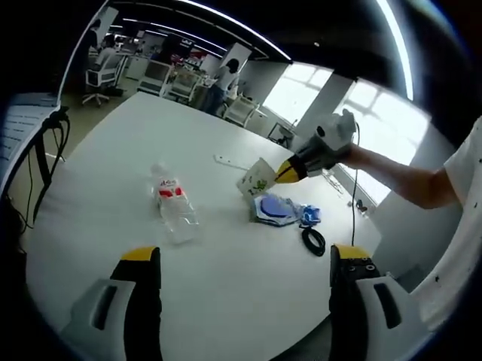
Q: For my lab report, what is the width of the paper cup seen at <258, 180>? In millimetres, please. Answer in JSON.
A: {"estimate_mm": 57}
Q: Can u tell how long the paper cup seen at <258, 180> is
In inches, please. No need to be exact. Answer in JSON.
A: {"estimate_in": 3}
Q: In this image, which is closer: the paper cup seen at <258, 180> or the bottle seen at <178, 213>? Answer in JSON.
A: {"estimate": "bottle"}
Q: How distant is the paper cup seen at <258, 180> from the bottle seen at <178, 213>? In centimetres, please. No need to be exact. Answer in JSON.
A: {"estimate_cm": 17}
